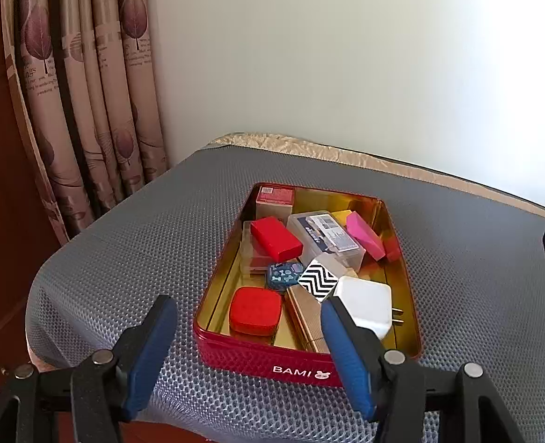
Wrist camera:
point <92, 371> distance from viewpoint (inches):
2.4
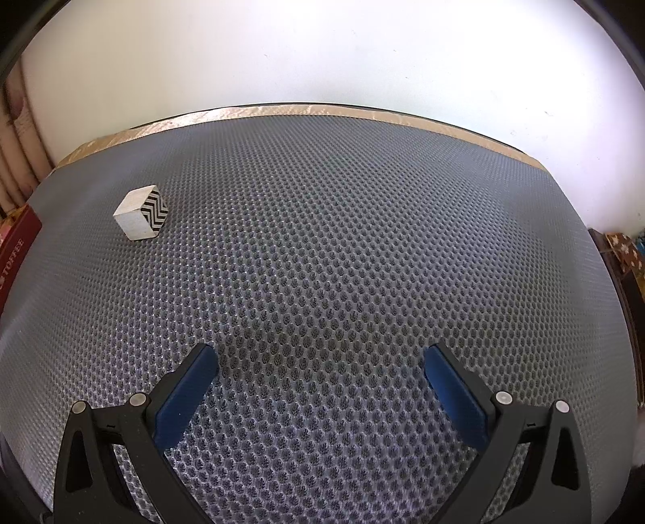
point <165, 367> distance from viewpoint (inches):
4.0
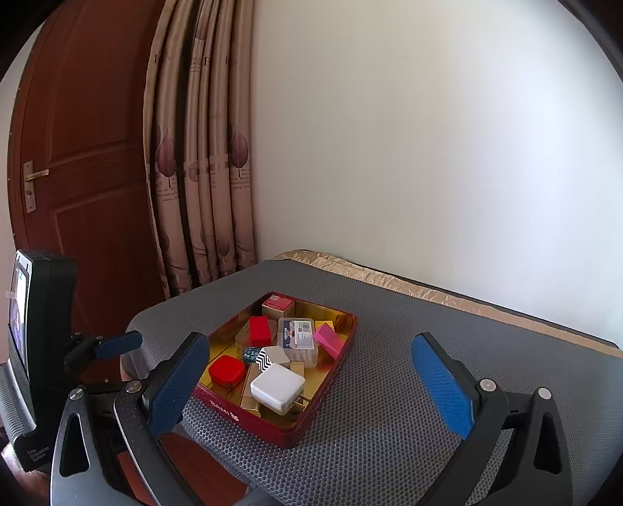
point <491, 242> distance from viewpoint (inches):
18.8
